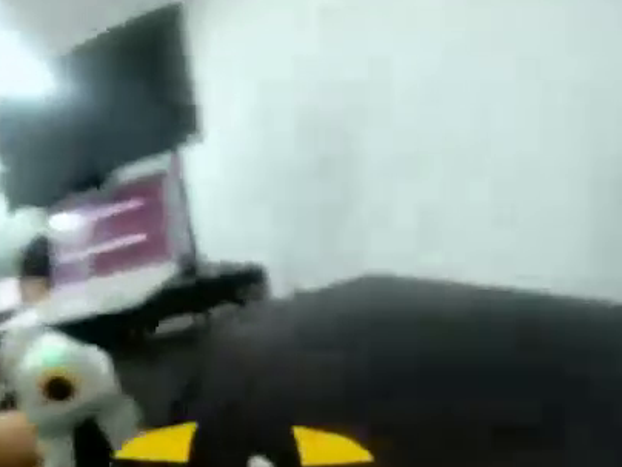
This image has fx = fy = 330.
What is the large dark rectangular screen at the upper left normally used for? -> Displaying images or video
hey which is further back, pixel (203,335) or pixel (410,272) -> pixel (410,272)
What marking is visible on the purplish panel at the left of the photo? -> The panel bears pale, roughly horizontal stripes.
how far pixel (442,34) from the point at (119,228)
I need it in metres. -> 0.826 metres
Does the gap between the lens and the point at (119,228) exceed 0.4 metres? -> yes
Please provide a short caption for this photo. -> Blurred view of screens beside a pale wall
